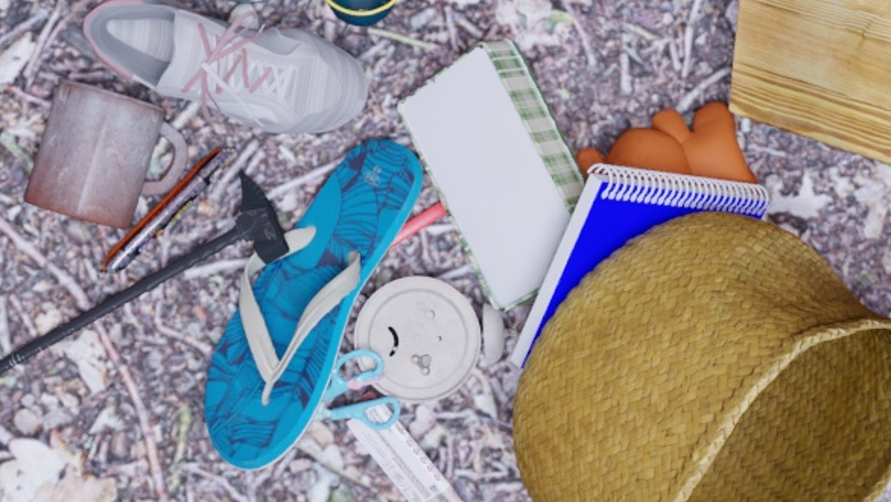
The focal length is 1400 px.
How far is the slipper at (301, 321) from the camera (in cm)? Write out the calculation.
Opposite edges: (378, 138), (228, 463)
Physical size across the line of sight: about 29.2 cm
Size in pixels = sqrt((378 - 228)^2 + (463 - 138)^2) = 358 px
Distance from the camera = focal length * physical size / size in pixels = 1400 * 29.2 / 358 = 114.2 cm
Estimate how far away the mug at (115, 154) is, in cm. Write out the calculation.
Opposite edges: (44, 128), (186, 171)
Physical size across the line of sight: about 12.2 cm
Size in pixels = sqrt((186 - 44)^2 + (171 - 128)^2) = 148 px
Distance from the camera = focal length * physical size / size in pixels = 1400 * 12.2 / 148 = 115.4 cm
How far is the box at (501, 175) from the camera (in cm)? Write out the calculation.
Opposite edges: (434, 75), (541, 284)
Physical size across the line of sight: about 19.3 cm
Size in pixels = sqrt((541 - 434)^2 + (284 - 75)^2) = 235 px
Distance from the camera = focal length * physical size / size in pixels = 1400 * 19.3 / 235 = 115.0 cm
